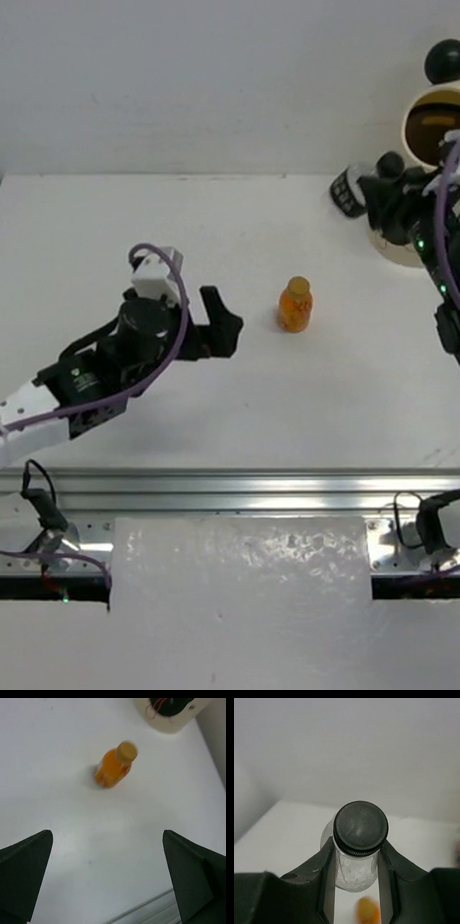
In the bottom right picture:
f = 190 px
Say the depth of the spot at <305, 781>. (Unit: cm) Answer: 83.3
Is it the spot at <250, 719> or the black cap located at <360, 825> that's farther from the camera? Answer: spot at <250, 719>
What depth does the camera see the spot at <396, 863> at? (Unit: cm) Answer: 8.8
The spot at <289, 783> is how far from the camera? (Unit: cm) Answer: 88.7
